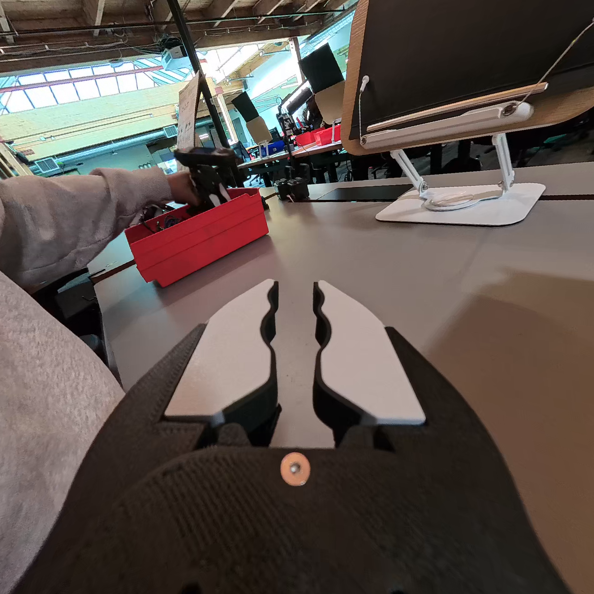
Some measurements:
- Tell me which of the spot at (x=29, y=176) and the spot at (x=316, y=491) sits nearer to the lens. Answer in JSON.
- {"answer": "spot at (x=316, y=491)"}
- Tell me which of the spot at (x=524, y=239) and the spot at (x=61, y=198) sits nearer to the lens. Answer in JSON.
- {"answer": "spot at (x=524, y=239)"}
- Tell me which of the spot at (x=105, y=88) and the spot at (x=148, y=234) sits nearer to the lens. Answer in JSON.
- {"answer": "spot at (x=148, y=234)"}
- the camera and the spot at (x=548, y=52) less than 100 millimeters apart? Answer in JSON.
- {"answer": false}
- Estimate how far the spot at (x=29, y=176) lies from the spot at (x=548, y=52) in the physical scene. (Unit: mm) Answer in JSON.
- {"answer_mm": 695}
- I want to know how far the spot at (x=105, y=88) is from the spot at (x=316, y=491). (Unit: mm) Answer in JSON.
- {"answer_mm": 7561}
